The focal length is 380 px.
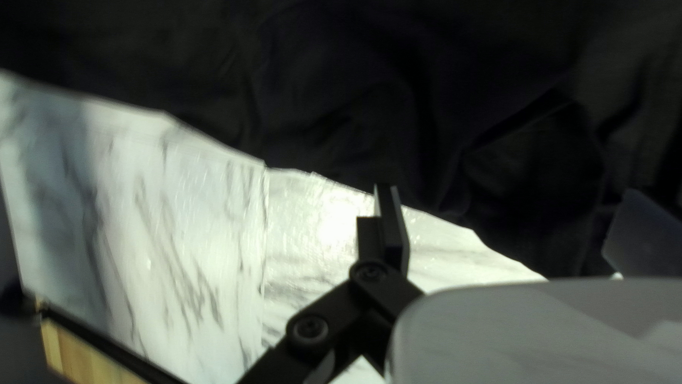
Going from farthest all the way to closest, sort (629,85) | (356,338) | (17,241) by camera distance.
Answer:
(17,241)
(629,85)
(356,338)

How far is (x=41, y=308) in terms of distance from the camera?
0.60 metres

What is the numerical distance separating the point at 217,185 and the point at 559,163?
0.29 m

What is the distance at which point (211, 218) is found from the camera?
0.39m

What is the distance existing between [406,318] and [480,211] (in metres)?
0.17

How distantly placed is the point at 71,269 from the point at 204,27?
417 millimetres

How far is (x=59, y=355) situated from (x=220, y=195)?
0.52m

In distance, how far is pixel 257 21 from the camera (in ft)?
0.84

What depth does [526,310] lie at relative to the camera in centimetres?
7.1

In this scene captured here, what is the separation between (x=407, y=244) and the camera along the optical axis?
0.11 meters

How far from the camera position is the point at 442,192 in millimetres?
176

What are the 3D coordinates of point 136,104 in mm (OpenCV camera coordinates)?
(-200, -94, 373)

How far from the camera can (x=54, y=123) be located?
1.506ft

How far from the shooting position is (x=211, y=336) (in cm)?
43.9

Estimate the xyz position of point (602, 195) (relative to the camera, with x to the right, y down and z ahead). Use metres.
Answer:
(0.124, -0.003, 0.183)

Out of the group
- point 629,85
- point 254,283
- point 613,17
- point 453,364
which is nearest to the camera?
point 453,364

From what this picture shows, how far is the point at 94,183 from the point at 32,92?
13.4cm

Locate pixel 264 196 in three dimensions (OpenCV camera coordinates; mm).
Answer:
(-71, -5, 350)

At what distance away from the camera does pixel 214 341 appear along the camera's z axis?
17.28 inches

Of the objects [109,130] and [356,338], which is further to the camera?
[109,130]

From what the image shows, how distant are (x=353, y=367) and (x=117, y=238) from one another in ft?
1.07

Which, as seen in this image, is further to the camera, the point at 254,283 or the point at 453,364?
the point at 254,283

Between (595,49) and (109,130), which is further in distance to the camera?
(109,130)
